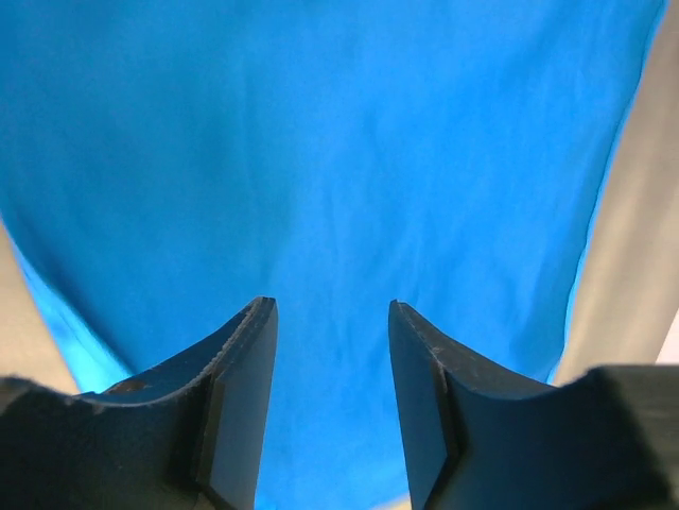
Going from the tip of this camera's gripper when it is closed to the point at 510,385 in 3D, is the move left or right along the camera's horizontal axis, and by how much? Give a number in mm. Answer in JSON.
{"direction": "right", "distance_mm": 32}

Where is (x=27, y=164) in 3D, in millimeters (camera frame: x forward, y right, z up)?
(176, -134, 40)

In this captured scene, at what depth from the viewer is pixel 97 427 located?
0.045m

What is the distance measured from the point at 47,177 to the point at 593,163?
0.420 meters

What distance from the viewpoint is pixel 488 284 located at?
36.1cm

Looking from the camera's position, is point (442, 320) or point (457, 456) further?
point (442, 320)

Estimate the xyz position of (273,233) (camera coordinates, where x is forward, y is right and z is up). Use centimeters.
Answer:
(24.5, -4.0, 1.4)

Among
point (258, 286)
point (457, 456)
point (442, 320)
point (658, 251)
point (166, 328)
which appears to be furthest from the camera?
point (658, 251)

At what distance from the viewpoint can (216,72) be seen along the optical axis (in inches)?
7.98

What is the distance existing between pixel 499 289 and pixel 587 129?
0.526 feet

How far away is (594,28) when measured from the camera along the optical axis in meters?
0.327

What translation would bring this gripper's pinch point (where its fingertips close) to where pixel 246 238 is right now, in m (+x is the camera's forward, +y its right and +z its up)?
(0.088, -0.050, 0.029)

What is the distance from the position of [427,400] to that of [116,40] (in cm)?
19.3

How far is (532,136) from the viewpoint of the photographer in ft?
1.083

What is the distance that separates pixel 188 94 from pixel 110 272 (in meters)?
0.096

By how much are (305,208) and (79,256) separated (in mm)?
120

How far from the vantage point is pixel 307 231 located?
10.05 inches

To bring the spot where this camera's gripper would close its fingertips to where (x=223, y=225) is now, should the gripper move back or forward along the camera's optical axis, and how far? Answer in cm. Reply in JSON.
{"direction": "forward", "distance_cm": 7.9}

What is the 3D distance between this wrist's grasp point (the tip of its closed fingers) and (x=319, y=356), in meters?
0.152

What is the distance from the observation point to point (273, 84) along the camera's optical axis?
218 mm

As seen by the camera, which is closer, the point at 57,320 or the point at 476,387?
the point at 476,387

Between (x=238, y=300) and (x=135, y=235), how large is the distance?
0.224ft

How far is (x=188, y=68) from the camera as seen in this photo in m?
0.196

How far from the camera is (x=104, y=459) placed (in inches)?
1.83

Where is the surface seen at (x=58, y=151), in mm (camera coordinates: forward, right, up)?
(181, -124, 46)

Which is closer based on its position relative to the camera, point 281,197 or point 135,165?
point 135,165

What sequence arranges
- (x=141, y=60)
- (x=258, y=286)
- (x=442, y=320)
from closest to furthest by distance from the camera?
(x=141, y=60) → (x=258, y=286) → (x=442, y=320)
